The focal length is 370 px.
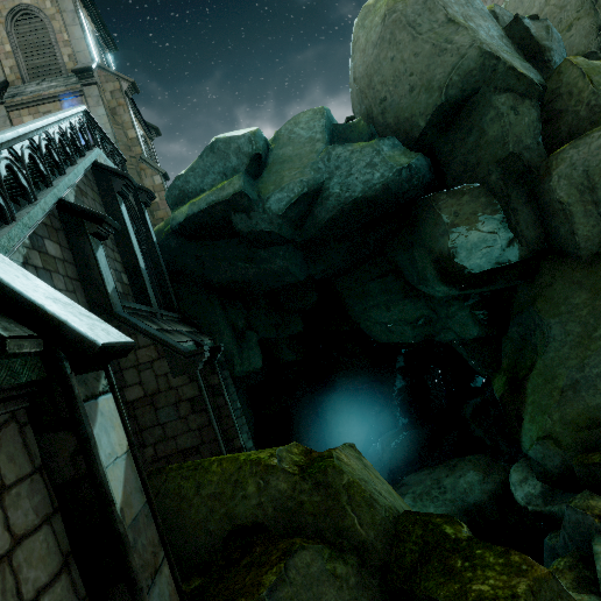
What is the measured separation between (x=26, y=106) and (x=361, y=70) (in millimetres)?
15829

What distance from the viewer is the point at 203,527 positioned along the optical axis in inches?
153

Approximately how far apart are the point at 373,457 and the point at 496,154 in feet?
67.2

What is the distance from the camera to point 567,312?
31.1 feet

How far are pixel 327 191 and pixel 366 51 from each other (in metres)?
4.11

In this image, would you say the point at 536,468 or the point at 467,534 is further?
the point at 536,468

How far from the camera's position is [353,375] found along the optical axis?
24381 millimetres

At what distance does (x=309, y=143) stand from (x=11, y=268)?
35.1ft

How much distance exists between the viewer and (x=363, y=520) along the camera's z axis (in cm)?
391

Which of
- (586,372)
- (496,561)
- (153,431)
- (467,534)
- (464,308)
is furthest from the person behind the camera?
(464,308)

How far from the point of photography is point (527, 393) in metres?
10.3

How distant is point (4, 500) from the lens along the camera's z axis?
2.22 metres

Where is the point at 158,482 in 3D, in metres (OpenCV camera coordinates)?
(-1.60, 2.08, 4.18)

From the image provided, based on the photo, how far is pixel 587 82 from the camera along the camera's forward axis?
9.70 m

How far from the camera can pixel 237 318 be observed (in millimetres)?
15679

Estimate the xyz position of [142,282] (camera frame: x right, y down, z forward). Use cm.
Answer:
(-451, -48, 1093)

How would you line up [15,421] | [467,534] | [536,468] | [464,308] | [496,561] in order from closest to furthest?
[15,421]
[496,561]
[467,534]
[536,468]
[464,308]

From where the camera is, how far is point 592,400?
8.85 m

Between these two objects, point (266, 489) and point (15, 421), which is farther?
point (266, 489)

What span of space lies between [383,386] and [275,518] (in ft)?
71.9

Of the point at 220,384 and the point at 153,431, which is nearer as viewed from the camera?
the point at 153,431

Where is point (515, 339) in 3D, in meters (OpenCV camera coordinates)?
(7.08, 1.31, 11.95)

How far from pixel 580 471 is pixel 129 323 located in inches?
420
